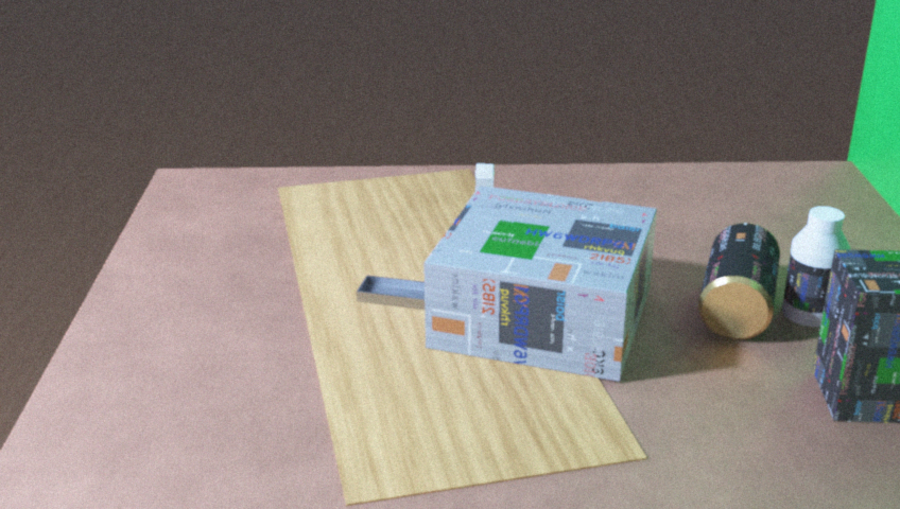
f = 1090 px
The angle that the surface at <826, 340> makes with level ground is 90°.
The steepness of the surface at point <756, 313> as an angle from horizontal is 90°.
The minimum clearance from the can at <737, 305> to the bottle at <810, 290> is 8 mm.
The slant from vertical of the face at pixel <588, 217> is 90°.
